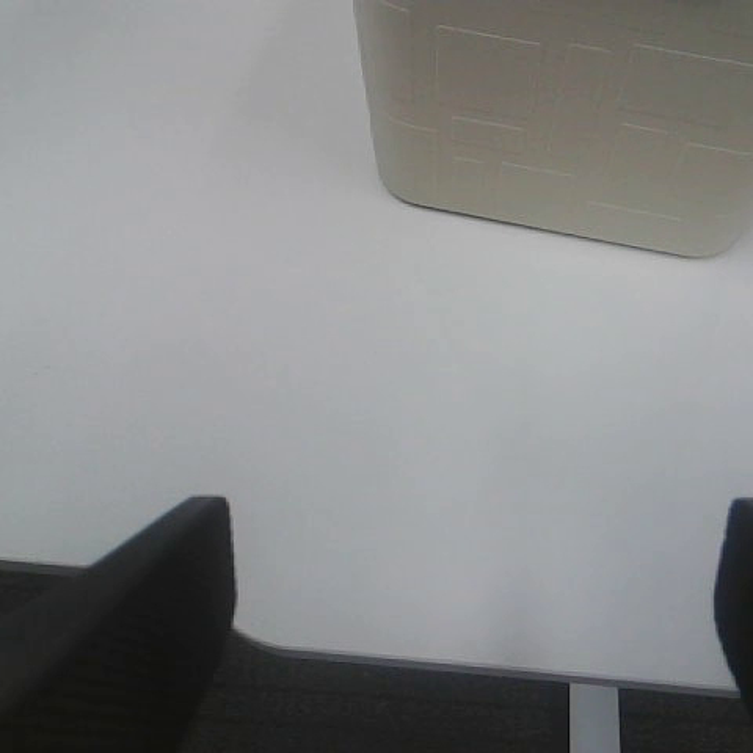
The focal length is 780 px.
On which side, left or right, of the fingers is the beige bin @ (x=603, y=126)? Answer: right
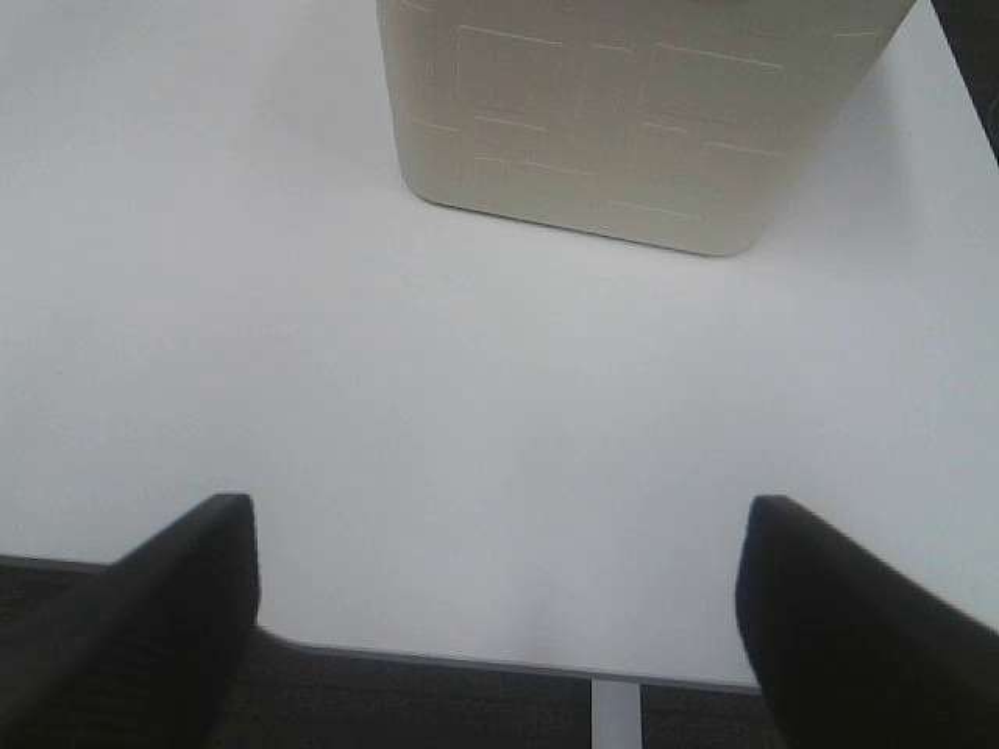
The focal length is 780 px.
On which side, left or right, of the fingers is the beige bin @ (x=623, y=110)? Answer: right
